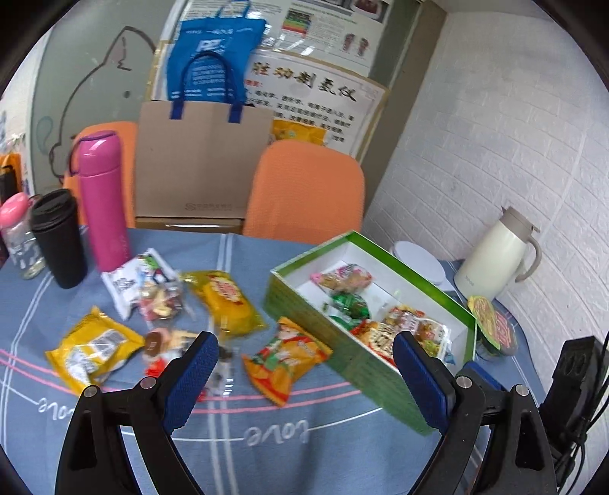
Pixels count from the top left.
Between the cream jug at <499, 255> and the spot at pixel <356, 93>, the nearer to the camera turns out to be the cream jug at <499, 255>.
From the viewpoint of this photo, the spot at pixel <483, 192> is 0.53 meters away.
The depth of the white round dish at <419, 259> is 0.47 meters.
The cardboard box at <198, 164> is more remote from the camera than the noodle bowl at <493, 328> by 0.25 meters.
From the viewpoint of this photo, the spot at pixel <440, 157> is 0.68 meters away.
Going straight from the white round dish at <419, 259> to the cream jug at <499, 255> covers 0.20 meters.
In this image, the depth of the spot at pixel <199, 200> is roughly 0.66 meters.
